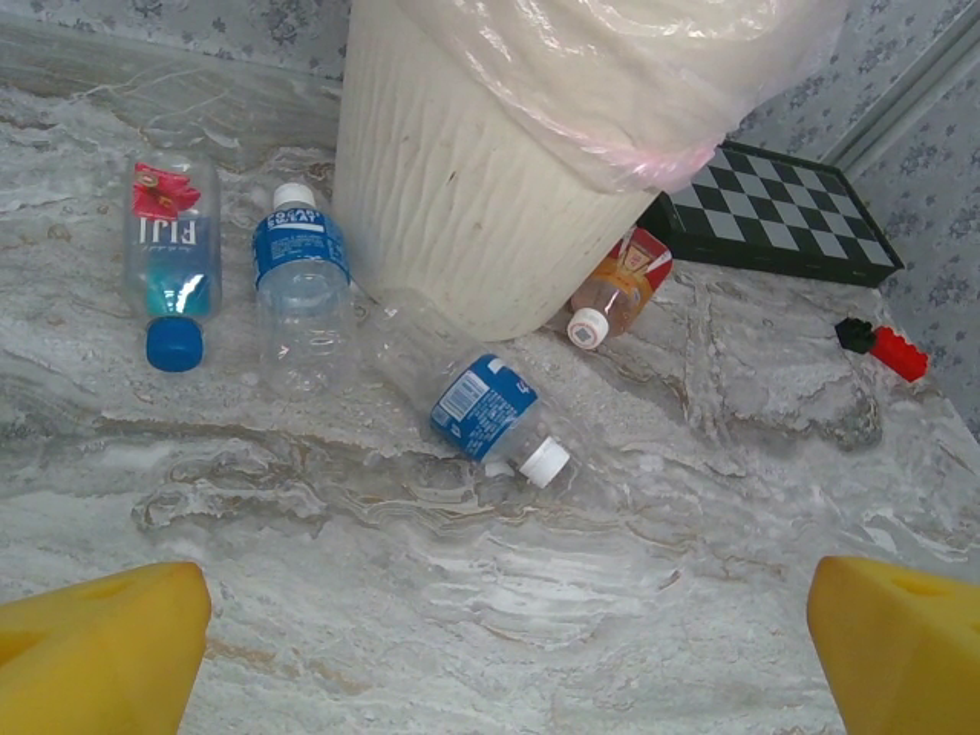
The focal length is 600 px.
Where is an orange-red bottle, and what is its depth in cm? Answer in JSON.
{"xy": [614, 294], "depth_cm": 49.4}
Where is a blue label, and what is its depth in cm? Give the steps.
Pixel: (487, 397)
Opposite edges: (450, 440), (513, 370)
Span in the image = √((513 − 450)² + (440 − 370)²) = 94 px
Physical span ≈ 6.1 cm
Distance from the camera = focal length × physical span ÷ span in the image = 600 × 6.1 ÷ 94 = 38.9 cm
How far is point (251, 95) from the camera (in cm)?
54.6
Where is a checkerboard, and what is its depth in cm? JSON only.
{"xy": [760, 210], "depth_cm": 68.1}
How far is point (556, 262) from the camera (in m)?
0.406
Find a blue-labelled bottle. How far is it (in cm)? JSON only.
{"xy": [172, 228], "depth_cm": 37.6}
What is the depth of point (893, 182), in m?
0.828
